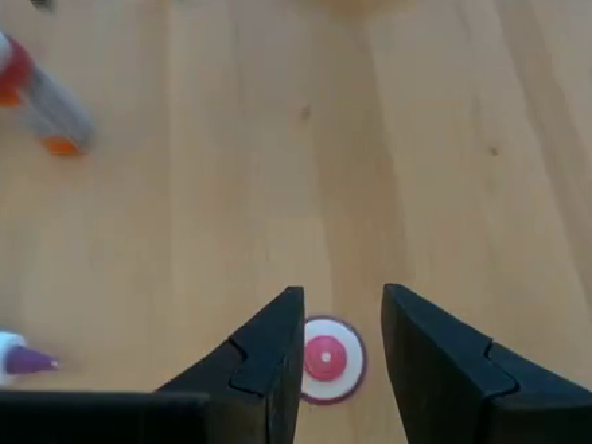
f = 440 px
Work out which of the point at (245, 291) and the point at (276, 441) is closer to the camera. The point at (276, 441).
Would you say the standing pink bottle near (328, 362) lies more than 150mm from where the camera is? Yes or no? Yes.
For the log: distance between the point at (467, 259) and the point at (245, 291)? ~132mm.
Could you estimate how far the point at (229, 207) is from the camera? ~274mm.
